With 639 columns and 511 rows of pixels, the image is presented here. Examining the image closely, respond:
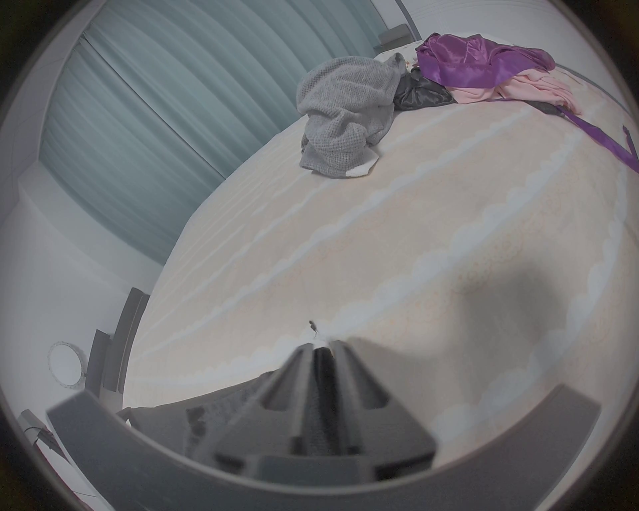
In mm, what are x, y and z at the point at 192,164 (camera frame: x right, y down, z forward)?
(-1028, -729, 1100)

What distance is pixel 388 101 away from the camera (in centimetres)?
19.3

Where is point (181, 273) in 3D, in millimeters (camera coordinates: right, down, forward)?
(-383, 53, 398)

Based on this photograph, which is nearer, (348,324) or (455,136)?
(348,324)

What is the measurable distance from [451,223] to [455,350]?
7.7cm

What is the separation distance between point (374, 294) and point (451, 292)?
0.044 m

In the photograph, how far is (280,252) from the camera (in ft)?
0.588

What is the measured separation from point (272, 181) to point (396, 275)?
317mm

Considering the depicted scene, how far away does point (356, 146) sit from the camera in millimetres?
151

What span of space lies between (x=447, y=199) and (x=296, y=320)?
14.3cm

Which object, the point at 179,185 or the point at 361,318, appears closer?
the point at 361,318

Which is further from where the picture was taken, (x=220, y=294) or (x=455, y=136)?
(x=220, y=294)

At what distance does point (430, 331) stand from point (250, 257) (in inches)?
7.91

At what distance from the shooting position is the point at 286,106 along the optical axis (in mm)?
955

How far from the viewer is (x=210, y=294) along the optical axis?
225 mm

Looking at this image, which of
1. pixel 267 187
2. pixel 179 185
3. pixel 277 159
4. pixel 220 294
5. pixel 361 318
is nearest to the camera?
pixel 361 318

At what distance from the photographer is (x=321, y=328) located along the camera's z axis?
109 millimetres

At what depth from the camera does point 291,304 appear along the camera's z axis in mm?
134

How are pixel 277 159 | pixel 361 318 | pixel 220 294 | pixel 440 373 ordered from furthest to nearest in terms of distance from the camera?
1. pixel 277 159
2. pixel 220 294
3. pixel 361 318
4. pixel 440 373

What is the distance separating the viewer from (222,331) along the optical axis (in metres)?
0.166

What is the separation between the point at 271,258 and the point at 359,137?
153 millimetres

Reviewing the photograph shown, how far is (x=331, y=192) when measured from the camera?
0.186 metres

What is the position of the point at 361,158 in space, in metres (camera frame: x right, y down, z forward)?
(0.046, -0.104, 0.169)
